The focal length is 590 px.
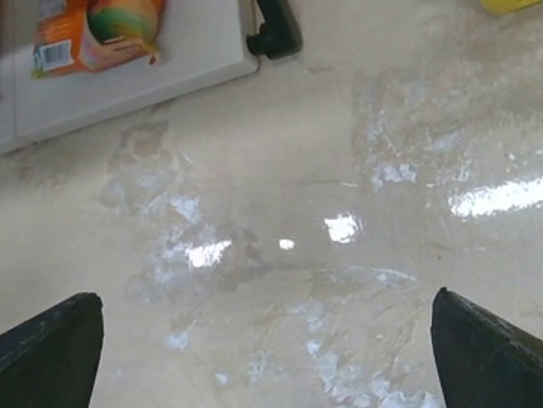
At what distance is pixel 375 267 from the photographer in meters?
0.383

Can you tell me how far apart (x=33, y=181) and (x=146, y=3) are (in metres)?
0.207

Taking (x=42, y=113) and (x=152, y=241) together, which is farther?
(x=42, y=113)

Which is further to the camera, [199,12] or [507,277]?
[199,12]

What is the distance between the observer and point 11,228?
0.541 m

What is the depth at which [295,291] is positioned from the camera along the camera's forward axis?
406 millimetres

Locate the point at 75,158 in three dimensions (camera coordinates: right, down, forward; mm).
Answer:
(-169, -39, 513)

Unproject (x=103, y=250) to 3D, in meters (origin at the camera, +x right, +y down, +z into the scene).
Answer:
(-0.140, 0.039, 0.488)

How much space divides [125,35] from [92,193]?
14.4 cm

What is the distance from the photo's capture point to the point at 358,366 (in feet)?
1.247

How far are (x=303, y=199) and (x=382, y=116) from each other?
0.253 feet

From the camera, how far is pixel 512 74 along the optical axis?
1.177 ft

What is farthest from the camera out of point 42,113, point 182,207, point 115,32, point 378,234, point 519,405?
point 42,113

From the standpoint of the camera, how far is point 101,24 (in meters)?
0.431

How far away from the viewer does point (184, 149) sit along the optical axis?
18.18 inches

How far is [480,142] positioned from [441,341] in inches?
9.82

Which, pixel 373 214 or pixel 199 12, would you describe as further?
pixel 199 12

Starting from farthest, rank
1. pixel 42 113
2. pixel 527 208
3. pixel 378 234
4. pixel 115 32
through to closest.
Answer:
pixel 42 113
pixel 115 32
pixel 378 234
pixel 527 208

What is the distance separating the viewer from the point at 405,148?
38.3cm

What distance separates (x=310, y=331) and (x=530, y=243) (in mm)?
150

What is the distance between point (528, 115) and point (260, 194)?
0.182 meters

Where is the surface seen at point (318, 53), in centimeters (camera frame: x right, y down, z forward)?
(3.2, -10.5, 41.9)

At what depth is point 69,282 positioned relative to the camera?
50.0cm
